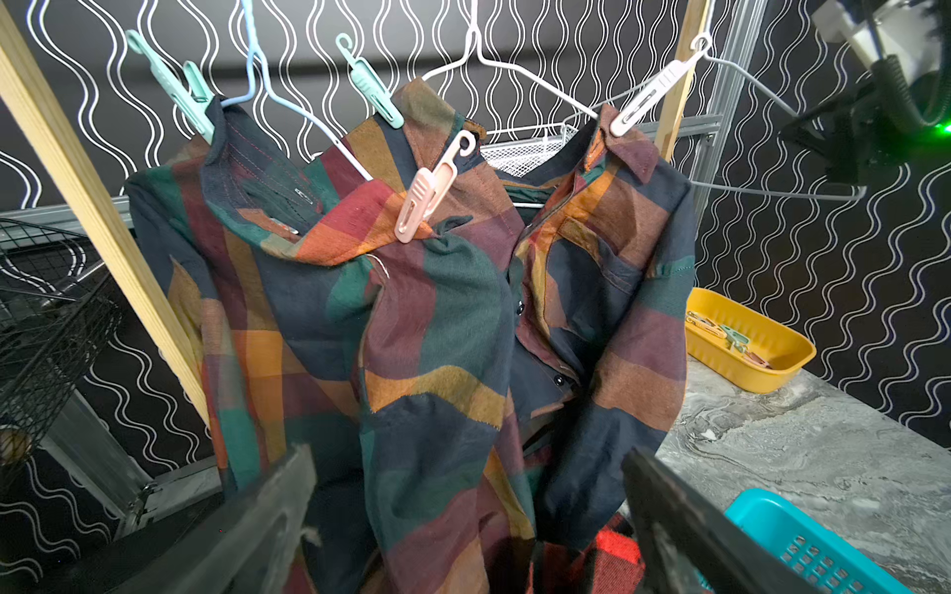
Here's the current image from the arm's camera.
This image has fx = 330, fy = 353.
Prompt: What left/right and up/down correction puts the mint clothespin seen at x=364, y=79 dead ahead of the jaws?
A. 3.3 in right, then 4.0 in down
B. 3.3 in right, then 4.0 in up
C. 3.3 in left, then 4.0 in down
D. 3.3 in left, then 4.0 in up
Response: D

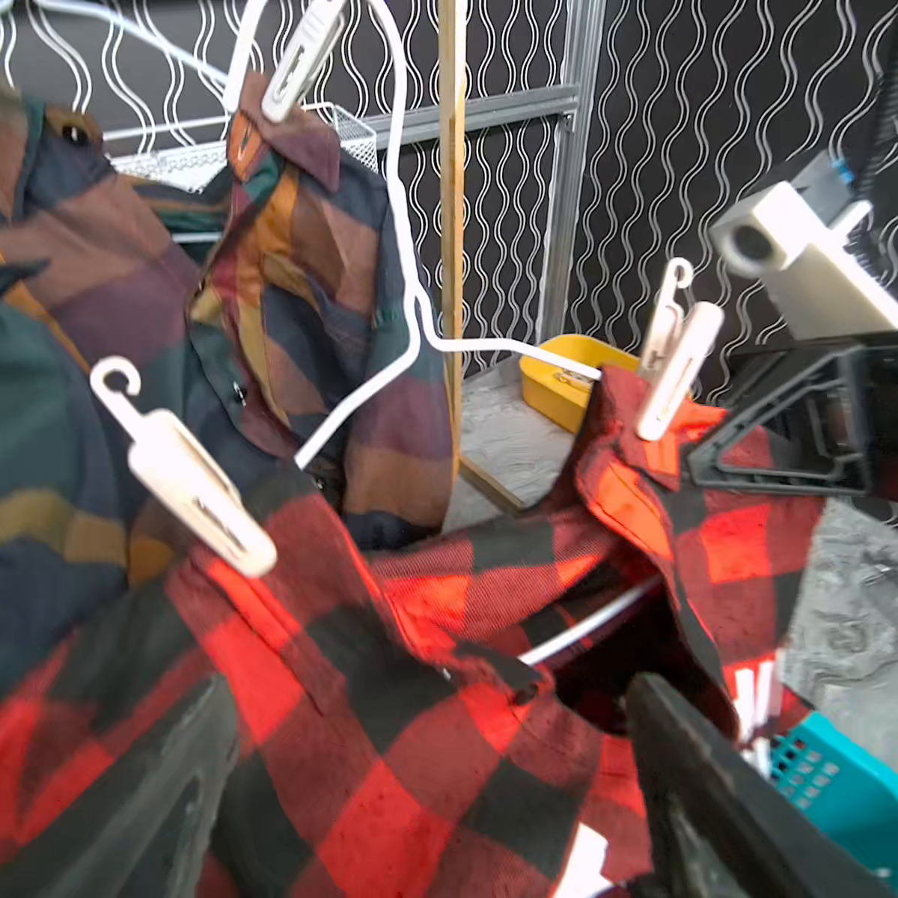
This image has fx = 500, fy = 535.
Prompt: What left/right and up/down correction puts the cream clothespin seen at x=171, y=462 dead ahead of the jaws?
A. 2.9 in left, then 0.6 in up
B. 2.9 in right, then 0.6 in up
Response: A

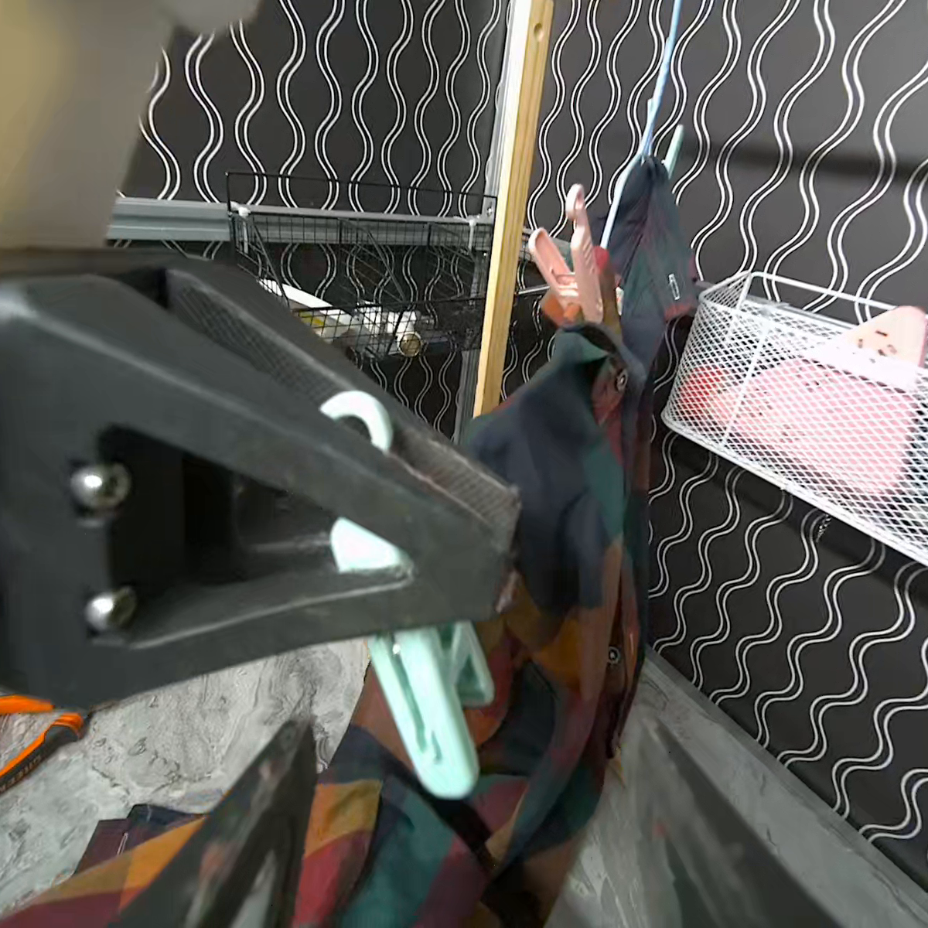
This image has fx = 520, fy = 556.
Prompt: What left/right and up/down correction puts the pale green clothespin seen at x=432, y=671 dead ahead of the jaws?
Response: 0.4 in left, then 0.4 in up

